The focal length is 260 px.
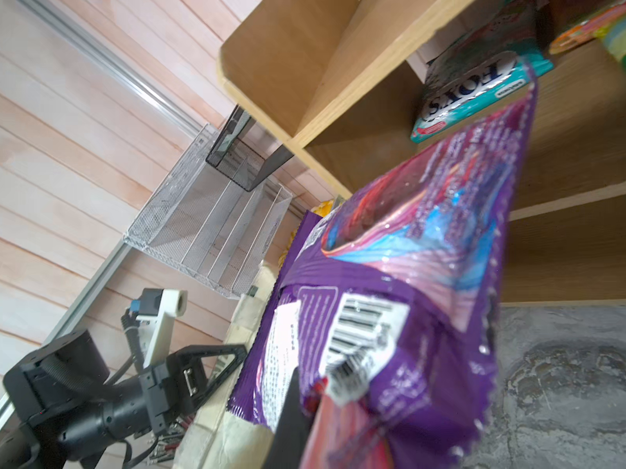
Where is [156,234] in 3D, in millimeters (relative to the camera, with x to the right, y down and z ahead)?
(-378, 0, 629)

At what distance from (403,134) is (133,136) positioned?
0.717 m

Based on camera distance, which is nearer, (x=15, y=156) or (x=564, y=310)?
(x=564, y=310)

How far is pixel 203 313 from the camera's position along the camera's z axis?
72.6 cm

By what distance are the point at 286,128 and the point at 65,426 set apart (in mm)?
370

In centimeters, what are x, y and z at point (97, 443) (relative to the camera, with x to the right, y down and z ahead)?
(-23.1, 20.9, 28.0)

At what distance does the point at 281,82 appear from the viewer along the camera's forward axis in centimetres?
22.2

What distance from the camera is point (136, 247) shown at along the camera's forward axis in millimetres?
613

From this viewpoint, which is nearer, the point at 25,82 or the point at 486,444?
the point at 486,444

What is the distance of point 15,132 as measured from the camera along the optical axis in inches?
22.42

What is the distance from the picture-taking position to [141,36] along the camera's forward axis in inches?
23.78

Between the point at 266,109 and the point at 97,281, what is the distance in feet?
2.040

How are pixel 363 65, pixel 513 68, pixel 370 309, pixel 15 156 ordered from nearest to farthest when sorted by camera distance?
1. pixel 370 309
2. pixel 363 65
3. pixel 513 68
4. pixel 15 156

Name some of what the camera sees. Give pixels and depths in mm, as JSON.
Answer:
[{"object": "white barcode label", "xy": [359, 324], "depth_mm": 64}, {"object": "teal packet", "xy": [477, 101], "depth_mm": 274}]

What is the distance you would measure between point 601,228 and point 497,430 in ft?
0.747

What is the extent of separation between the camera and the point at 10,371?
25.9 cm

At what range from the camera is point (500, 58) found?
25.8 centimetres

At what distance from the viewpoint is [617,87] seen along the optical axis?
0.188 m
